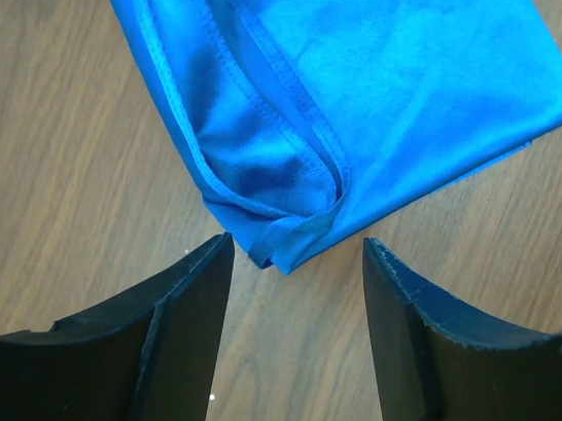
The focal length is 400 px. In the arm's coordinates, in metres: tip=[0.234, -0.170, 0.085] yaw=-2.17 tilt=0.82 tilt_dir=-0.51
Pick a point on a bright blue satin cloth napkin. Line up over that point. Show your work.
Bright blue satin cloth napkin: at (334, 73)
Where the gripper would land: (311, 224)
Error right in the image ≈ 0.010 m
Error up in the image ≈ 0.079 m
Image right, in the arm's axes = (cos(yaw), sin(yaw)) = (cos(-2.17), sin(-2.17)) = (-0.564, -0.826)
Image up, in the arm's axes = (-sin(yaw), cos(yaw)) = (0.826, -0.564)
Move = error right × image right + error up × image up = 0.010 × (-0.564, -0.826) + 0.079 × (0.826, -0.564) = (0.060, -0.053) m
Target = tip + move = (0.234, -0.170) + (0.060, -0.053) = (0.294, -0.223) m
Distance to move = √(0.060² + (-0.053)²) = 0.080 m
Lined up already (within 0.02 m)? 0.080 ≥ 0.02, so no
